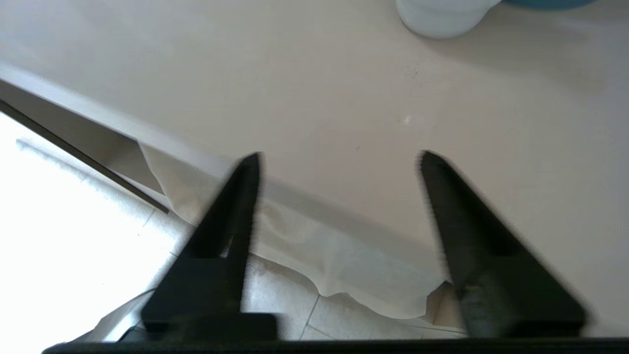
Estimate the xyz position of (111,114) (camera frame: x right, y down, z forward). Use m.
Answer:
(-0.147, -0.044, 0.228)

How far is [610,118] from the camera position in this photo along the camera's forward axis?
197mm

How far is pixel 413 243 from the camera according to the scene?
176mm

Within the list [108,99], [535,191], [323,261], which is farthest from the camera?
[323,261]

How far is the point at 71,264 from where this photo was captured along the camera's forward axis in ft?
3.600

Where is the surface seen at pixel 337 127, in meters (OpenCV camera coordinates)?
(0.014, -0.031, 0.206)

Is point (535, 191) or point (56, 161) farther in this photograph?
point (56, 161)

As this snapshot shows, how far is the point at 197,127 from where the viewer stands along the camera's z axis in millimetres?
213

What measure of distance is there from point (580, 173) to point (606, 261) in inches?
1.97

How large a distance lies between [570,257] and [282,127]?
0.177 metres

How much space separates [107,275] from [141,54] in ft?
3.580

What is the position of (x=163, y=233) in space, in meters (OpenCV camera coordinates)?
(-0.535, 0.199, 1.119)

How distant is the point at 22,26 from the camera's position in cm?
26.4

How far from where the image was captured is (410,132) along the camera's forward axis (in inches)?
7.94

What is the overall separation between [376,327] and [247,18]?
3.073 feet

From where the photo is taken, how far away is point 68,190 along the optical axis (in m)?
1.229

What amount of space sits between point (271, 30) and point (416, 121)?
13.1cm

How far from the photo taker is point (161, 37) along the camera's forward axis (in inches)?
9.84

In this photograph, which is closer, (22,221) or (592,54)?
(592,54)

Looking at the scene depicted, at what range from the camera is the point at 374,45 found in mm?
233

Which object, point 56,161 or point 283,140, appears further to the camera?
point 56,161

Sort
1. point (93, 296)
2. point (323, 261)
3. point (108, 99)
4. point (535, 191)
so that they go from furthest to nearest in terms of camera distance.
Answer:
point (93, 296) → point (323, 261) → point (108, 99) → point (535, 191)
